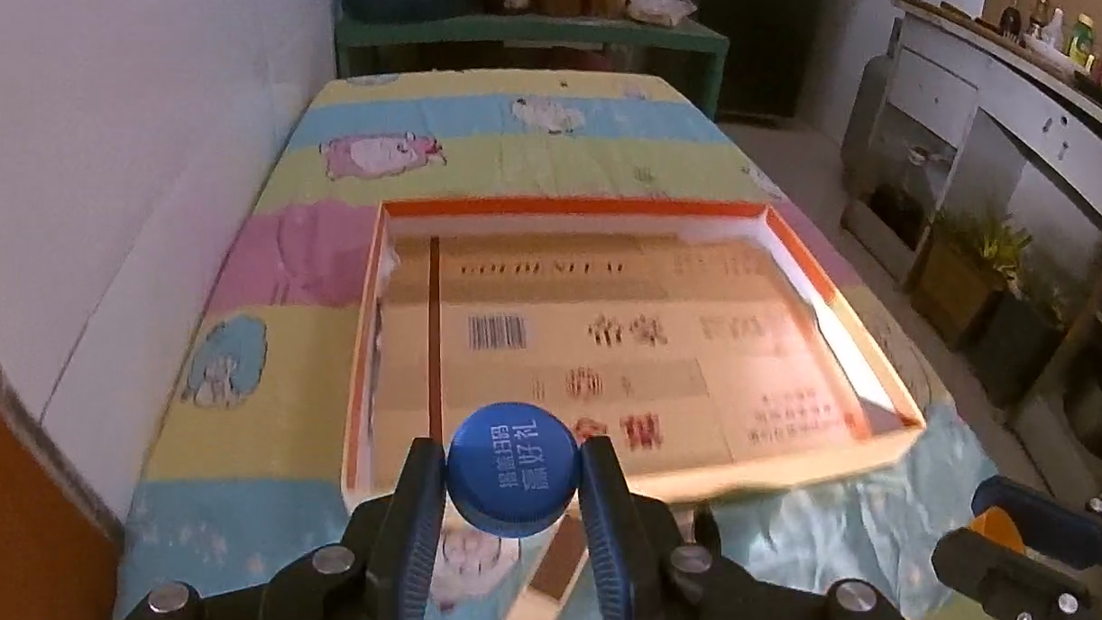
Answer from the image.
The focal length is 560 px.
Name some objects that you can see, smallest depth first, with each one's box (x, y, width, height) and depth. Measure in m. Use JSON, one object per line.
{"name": "shallow cardboard box", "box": [342, 199, 582, 305], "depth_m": 0.277}
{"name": "green table", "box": [335, 14, 394, 105], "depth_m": 0.925}
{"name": "green potted plant", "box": [912, 209, 119, 140], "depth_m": 0.995}

